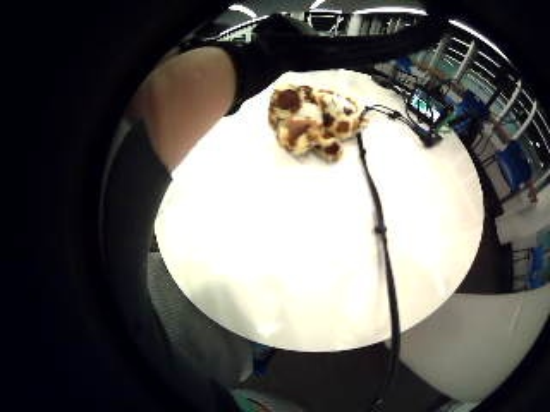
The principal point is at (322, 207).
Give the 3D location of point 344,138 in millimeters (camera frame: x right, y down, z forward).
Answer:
(39, -123, 227)

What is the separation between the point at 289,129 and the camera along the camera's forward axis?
0.19m

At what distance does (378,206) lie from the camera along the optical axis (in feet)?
0.57

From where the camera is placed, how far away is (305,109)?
18.9 cm

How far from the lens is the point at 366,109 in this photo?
0.27 meters

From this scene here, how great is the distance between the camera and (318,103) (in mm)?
204

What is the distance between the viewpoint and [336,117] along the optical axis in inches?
8.02

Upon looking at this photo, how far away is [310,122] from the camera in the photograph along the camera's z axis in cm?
19.0

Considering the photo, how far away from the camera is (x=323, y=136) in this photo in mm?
205

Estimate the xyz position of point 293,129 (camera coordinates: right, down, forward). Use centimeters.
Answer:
(-4.4, -11.8, 18.9)

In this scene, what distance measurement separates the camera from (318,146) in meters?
0.21

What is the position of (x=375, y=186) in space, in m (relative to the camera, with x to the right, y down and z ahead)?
(0.076, -0.031, 0.192)
